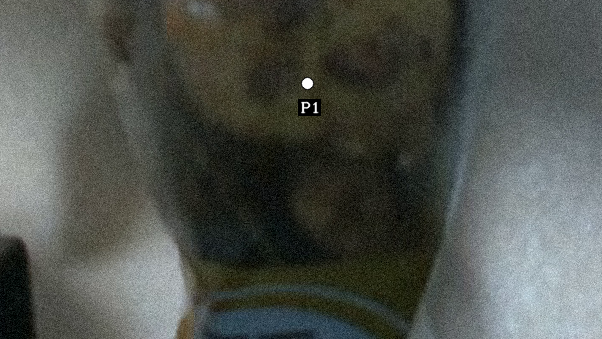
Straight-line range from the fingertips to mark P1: 42 millimeters.
